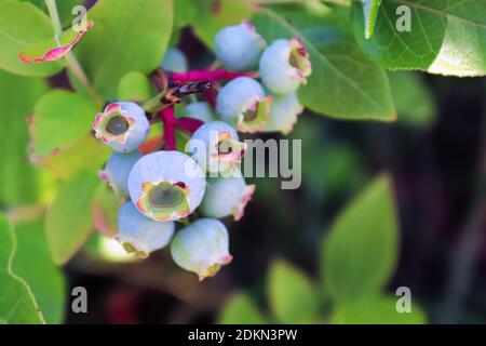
How much length does the berry cluster have? (Unit: cm) Digits only.
=> 3.9
How much length does the red stem at (208, 76) have? (Unit: cm) Digits only.
=> 1.4
how far the green leaf at (333, 65) from the red stem at (208, 76)
(Unit: cm) Digits only.
=> 2.8
Does the berry cluster fit in 1.2 centimetres of space side to side?
=> Nope
From this photo, how wide is the green leaf at (333, 65)? (Unit: cm) Digits only.
=> 1.4
How wide is the unripe blueberry at (166, 185) from the gripper's point of view? (Unit: cm) Digits only.
=> 1.1
I'd like the distance from the camera to the berry cluster. (Unit: cm) Digits only.
=> 15.9
